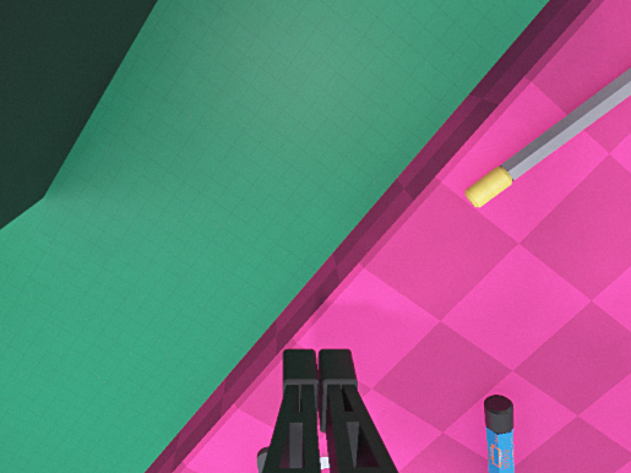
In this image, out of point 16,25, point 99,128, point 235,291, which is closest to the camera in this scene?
point 16,25

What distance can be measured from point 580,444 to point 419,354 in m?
0.088

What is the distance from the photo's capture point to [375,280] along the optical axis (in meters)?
0.175

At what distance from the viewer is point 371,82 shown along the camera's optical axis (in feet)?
3.146

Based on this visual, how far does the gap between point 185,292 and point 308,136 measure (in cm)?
45.5

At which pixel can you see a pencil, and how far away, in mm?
[500, 461], 201 mm

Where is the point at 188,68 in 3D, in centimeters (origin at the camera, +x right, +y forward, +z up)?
(-24.5, 92.0, 32.3)

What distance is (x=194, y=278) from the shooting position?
3.610 ft

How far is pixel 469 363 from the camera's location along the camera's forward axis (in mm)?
192

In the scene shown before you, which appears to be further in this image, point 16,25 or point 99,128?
point 99,128

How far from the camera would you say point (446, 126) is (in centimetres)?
17.9

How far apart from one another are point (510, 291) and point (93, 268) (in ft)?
3.479

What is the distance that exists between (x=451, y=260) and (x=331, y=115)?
2.764ft

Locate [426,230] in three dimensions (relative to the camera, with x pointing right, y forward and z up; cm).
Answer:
(3.8, 16.8, 0.2)

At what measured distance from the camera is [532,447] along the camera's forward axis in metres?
0.213

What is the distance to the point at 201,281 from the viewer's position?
3.623 ft

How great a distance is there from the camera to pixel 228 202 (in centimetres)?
103.4
